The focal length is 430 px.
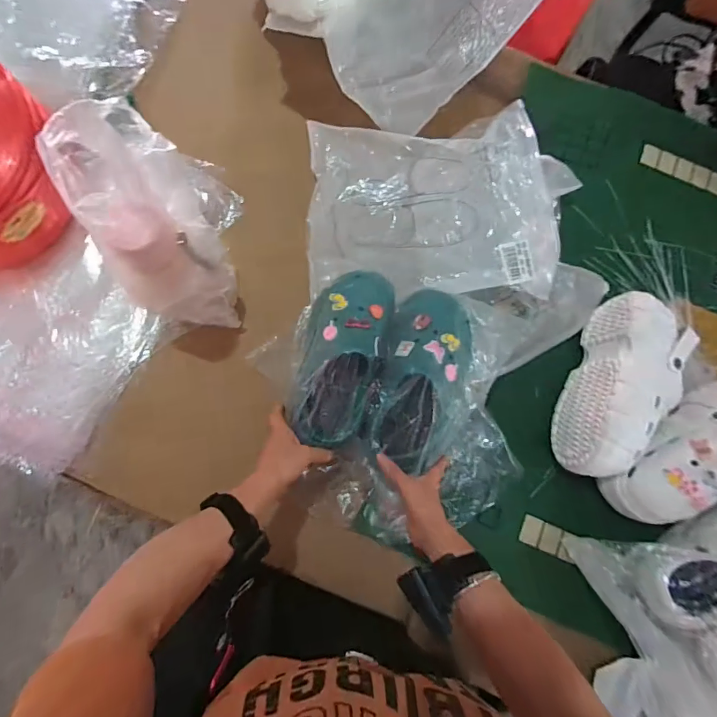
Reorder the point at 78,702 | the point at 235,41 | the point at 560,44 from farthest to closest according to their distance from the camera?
the point at 560,44
the point at 235,41
the point at 78,702

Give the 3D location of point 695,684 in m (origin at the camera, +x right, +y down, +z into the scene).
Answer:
(0.390, 0.379, 0.564)

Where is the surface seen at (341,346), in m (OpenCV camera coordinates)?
(-0.025, -0.018, 0.562)

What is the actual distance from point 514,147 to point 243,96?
1.475 feet

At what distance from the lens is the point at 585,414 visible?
0.628 metres

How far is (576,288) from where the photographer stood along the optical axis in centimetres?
71.3

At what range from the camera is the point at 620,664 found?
622 millimetres

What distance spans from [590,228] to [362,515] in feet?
2.017

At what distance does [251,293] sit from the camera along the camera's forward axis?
0.829 metres

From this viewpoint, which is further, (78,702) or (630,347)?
(630,347)

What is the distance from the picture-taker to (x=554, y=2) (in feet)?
3.659

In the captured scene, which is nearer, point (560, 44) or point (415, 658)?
point (415, 658)

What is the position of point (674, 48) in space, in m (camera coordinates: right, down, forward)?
(0.726, -0.722, 1.014)

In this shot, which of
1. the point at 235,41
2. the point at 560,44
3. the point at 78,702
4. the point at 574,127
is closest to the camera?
the point at 78,702

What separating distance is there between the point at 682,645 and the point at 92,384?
0.843 m

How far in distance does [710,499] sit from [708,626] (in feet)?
0.507

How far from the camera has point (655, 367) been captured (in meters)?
0.616

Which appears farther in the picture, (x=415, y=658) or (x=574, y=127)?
(x=574, y=127)

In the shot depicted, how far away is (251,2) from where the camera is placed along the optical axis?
670 mm

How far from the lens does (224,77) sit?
0.667m

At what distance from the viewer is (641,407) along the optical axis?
0.604 metres

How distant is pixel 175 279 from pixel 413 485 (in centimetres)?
38.1

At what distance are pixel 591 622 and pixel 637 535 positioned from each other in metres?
0.138
